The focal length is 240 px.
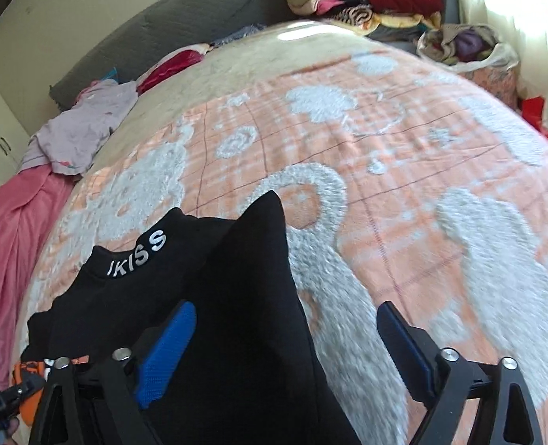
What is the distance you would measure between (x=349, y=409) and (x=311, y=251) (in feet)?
0.365

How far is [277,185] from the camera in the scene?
8.98 inches

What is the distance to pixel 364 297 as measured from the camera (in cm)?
13.8

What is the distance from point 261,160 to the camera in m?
0.263

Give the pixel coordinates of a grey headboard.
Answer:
(169, 30)

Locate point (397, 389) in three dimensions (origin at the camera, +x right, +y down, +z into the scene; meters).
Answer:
(0.066, 0.089, 0.095)

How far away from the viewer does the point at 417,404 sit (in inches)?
3.35

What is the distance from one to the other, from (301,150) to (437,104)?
19.9cm

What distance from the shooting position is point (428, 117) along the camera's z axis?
0.224m

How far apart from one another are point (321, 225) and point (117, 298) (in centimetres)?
20.6

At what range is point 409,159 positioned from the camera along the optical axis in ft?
0.643

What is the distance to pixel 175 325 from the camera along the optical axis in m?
0.090

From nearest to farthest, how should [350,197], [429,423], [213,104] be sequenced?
1. [429,423]
2. [350,197]
3. [213,104]

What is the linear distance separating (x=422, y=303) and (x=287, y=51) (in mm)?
721

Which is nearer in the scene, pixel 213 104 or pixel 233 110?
pixel 233 110

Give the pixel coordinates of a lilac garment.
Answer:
(82, 129)

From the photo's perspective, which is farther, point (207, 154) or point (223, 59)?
point (223, 59)

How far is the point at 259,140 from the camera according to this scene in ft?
0.963

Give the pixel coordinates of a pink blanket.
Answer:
(3,236)

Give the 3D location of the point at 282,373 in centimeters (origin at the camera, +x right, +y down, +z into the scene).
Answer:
(0.4, 8.0, 11.1)
